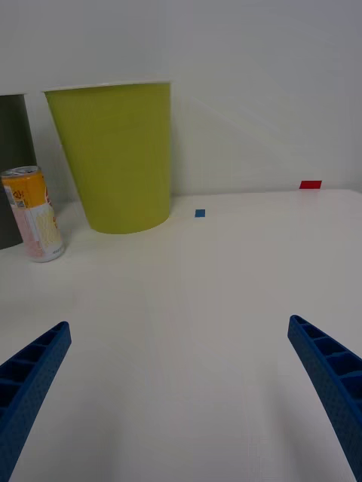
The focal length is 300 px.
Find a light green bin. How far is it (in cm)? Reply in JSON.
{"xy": [112, 158], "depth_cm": 44.1}
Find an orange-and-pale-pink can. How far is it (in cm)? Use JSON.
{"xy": [32, 215], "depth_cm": 40.9}
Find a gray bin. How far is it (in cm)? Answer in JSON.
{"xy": [12, 135], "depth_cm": 44.3}
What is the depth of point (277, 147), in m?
0.611
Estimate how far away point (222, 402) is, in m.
0.231
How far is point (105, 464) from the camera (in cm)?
19.8
